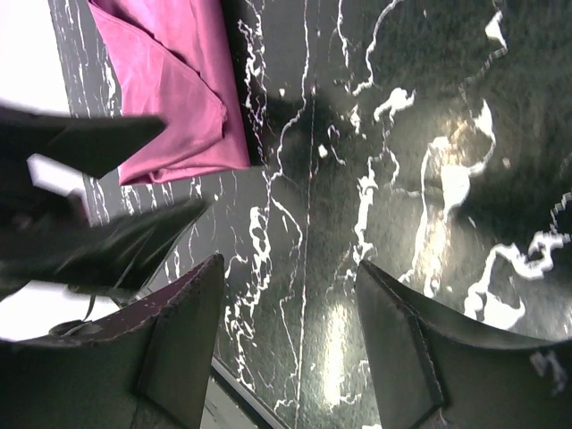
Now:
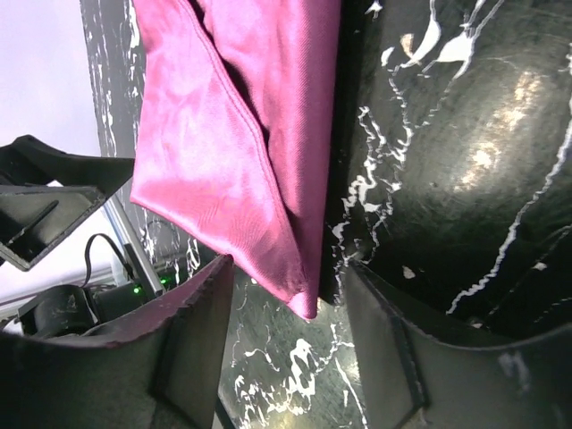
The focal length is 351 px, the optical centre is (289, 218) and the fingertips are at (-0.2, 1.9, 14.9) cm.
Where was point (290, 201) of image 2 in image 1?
[215, 86]
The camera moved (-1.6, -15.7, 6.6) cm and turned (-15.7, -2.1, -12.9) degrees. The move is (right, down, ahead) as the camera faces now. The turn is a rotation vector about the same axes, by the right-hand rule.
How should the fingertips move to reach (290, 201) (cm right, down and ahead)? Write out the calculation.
Match in image 1: (215, 86)
Lens distortion: small
With the camera's turn undone = (215, 86) rotated by (15.7, 2.1, 12.9) degrees = (265, -53)
Shift in y = -53 - 201 = -254 px
Pixels from centre = -53 - 218 = -271 px
Depth = (focal length · move down - pixels from centre · move ahead) / shift = (351 · (-15.7) - (-271) · 6.6) / (-254) = (-5510.7 - (-1788.6)) / (-254) = -3722.1 / (-254) = 14.7 cm
Right of the camera = (x - centre x) · depth / focal length = (290 - 289) · 14.7 / 351 = 0.0 cm
Down from the camera = (y - centre y) · depth / focal length = (201 - 218) · 14.7 / 351 = -0.7 cm
From the fingertips = (right, down, depth) - fingertips = (0.0, -0.7, 14.7) - (-0.2, 1.9, 14.9) = (0.2, -2.6, -0.2) cm
Between the fingers? no
